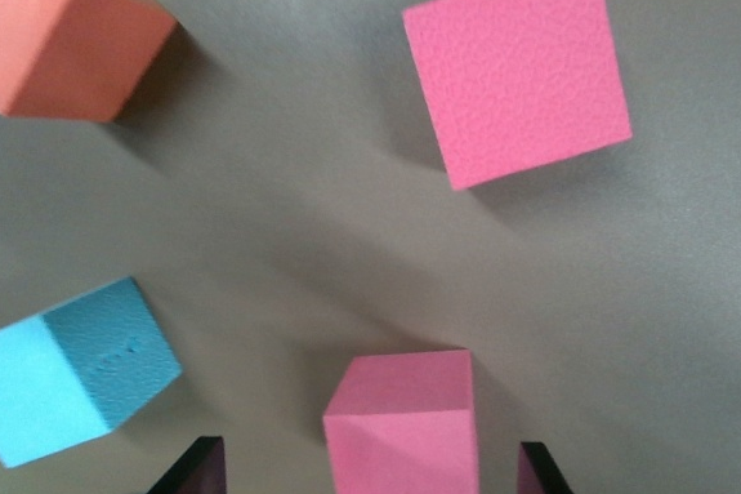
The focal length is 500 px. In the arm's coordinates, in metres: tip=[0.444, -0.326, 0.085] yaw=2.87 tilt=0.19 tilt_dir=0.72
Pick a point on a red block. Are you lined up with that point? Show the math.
Red block: pixel (77, 32)
Where the gripper would land: (388, 406)
Gap right in the picture ≈ -0.111 m
Gap up in the picture ≈ 0.145 m
Picture right, in the arm's axes = (cos(yaw), sin(yaw)) = (cos(2.87), sin(2.87)) = (-0.963, 0.268)
Picture up, in the arm's axes = (-sin(yaw), cos(yaw)) = (-0.268, -0.963)
Move = gap right · picture right + gap up · picture up = -0.111 · (-0.963, 0.268) + 0.145 · (-0.268, -0.963) = (0.068, -0.169) m
Target = tip + move = (0.444, -0.326) + (0.068, -0.169) = (0.512, -0.495) m
Distance to move = √(0.068² + (-0.169)²) = 0.182 m
Lined up (within 0.02 m)? 0.182 ≥ 0.02, so no
